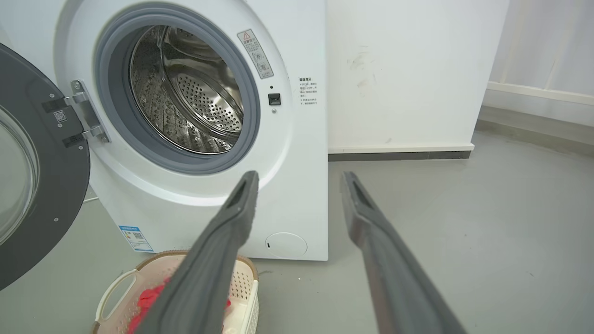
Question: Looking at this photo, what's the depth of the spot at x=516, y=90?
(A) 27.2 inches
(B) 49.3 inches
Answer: B

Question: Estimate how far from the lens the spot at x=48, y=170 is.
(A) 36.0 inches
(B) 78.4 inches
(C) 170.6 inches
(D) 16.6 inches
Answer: D

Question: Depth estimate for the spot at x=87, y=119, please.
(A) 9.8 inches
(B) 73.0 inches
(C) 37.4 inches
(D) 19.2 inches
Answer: D

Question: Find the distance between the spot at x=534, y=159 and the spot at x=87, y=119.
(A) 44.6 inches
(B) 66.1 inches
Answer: B

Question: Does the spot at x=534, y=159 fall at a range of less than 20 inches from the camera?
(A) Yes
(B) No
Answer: B

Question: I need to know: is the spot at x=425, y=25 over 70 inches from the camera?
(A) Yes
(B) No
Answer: B

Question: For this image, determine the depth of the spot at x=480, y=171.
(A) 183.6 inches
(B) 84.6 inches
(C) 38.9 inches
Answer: C

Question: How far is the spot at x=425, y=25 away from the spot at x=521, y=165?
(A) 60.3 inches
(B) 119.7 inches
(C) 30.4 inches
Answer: C

